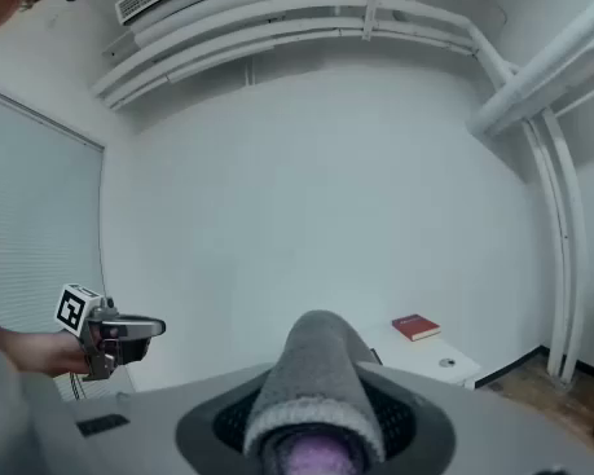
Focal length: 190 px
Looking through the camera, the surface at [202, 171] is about 1.3 meters away.
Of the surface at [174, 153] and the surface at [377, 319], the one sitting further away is the surface at [174, 153].
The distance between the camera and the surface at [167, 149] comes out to 1.4 meters.
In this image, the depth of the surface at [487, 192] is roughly 1.0 meters.
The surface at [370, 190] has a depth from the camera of 1.1 meters.
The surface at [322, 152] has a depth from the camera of 1.2 meters.
